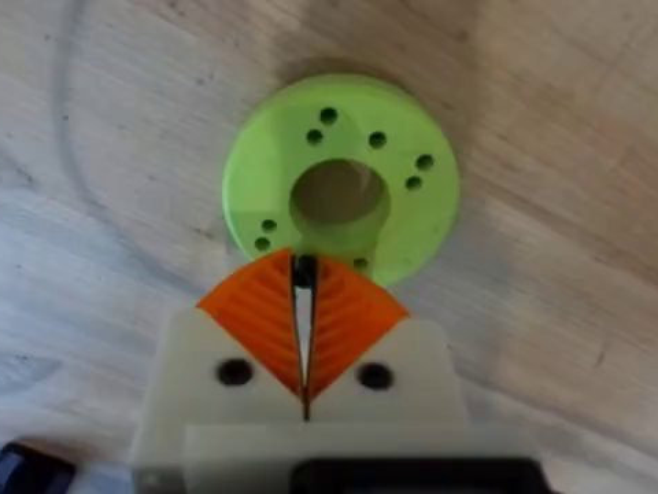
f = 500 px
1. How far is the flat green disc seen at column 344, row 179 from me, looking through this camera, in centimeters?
20.3cm
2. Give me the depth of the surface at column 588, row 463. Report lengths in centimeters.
31.0cm
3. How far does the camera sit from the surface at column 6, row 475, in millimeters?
287mm
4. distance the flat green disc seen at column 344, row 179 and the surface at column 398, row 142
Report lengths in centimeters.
2.6cm
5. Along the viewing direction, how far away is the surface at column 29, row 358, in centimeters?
25.4cm
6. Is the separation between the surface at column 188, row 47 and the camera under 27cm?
yes
